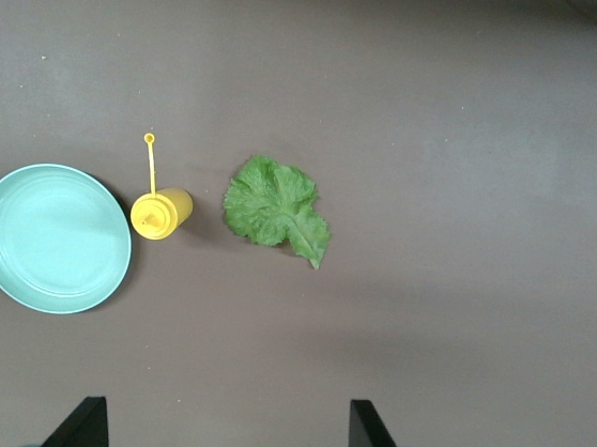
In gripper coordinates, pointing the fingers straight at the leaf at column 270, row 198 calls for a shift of 3 cm right and 9 cm up.
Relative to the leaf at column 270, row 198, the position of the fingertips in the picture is lower.
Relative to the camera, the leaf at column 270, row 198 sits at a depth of 53 cm.
